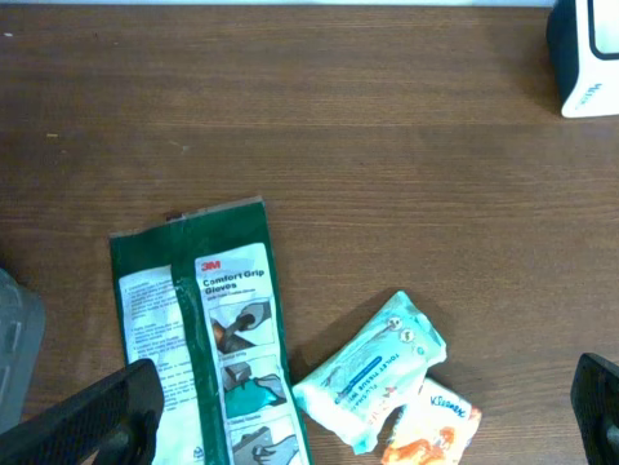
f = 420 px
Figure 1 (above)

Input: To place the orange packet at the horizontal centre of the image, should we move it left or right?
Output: Left
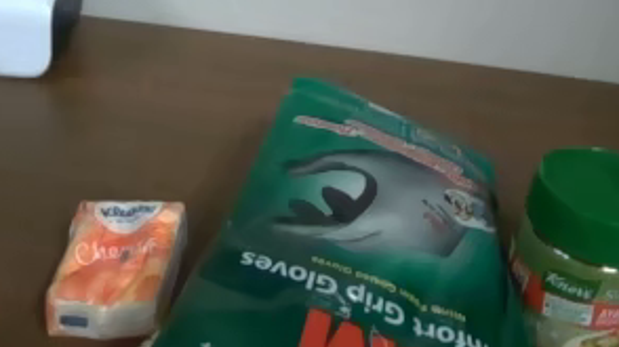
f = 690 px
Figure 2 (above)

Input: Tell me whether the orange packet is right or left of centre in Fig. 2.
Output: Left
